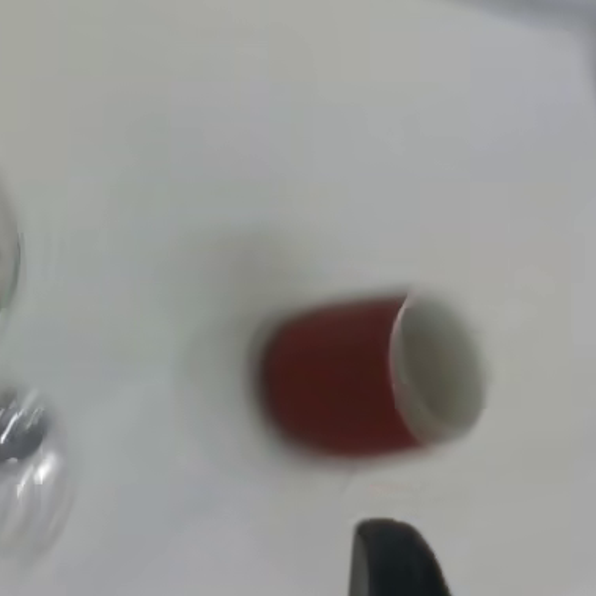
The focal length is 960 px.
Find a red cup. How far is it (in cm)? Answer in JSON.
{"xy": [376, 375], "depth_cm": 43.9}
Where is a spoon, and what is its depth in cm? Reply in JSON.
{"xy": [16, 425], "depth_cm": 40.6}
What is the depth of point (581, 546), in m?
0.704
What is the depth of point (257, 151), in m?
0.540
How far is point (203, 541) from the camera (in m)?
0.466
